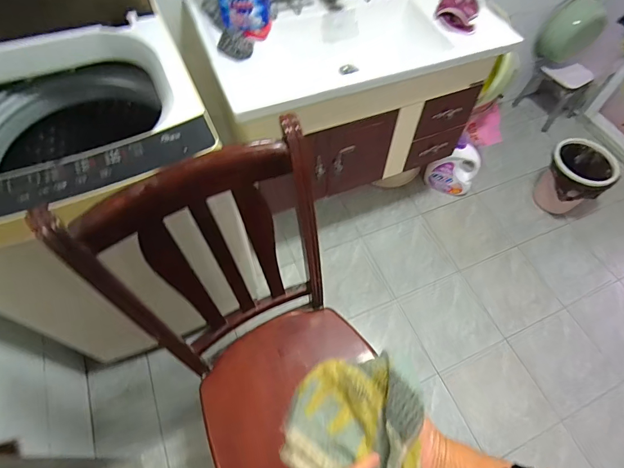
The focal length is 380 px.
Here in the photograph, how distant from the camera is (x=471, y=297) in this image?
1506 millimetres

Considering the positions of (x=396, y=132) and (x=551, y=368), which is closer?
(x=396, y=132)

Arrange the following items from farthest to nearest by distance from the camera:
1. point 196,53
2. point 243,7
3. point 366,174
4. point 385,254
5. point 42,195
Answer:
1. point 385,254
2. point 366,174
3. point 196,53
4. point 243,7
5. point 42,195

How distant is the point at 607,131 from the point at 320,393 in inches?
92.10

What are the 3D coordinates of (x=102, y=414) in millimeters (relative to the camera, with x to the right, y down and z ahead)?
(-680, 588, 1293)

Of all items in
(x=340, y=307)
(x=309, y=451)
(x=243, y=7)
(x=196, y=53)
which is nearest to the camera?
(x=309, y=451)

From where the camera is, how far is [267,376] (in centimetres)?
92.3

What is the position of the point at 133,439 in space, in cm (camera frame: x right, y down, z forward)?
(-56.1, 64.6, 124.8)

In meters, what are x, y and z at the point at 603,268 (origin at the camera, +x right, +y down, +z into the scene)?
(1.253, 0.149, 1.557)

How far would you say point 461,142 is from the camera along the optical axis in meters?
1.551

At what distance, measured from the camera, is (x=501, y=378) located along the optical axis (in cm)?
132.4

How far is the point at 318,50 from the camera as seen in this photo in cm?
114.3

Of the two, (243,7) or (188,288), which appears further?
(243,7)

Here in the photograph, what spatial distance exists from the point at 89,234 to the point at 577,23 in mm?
2175

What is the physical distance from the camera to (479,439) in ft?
4.043

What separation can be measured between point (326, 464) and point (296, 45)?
107.2 cm

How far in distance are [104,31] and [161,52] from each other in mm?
150

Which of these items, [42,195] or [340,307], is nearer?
[42,195]

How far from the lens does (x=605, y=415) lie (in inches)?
51.36

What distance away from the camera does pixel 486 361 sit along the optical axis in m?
1.355

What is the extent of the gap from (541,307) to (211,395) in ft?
4.205

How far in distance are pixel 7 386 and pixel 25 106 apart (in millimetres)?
645

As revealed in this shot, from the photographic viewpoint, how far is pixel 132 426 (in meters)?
1.265
